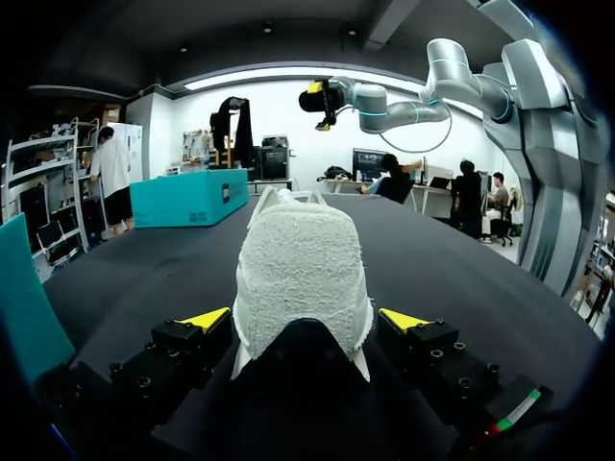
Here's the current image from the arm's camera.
The camera is separated from pixel [197, 114] by two hundred seventy-five centimetres.
Comparing pixel [257, 228] with pixel [388, 75], the nearer to the camera is pixel [257, 228].
The segment joining pixel [182, 196] and pixel [197, 114] has a length of three hundred forty-seven centimetres.
Weighing pixel [336, 325] against pixel [223, 266] for camera distance, the nearer is pixel [336, 325].
From the look of it, pixel [182, 196] is forty-four centimetres from the camera.
The range from the camera to pixel [348, 251] is eight centimetres.
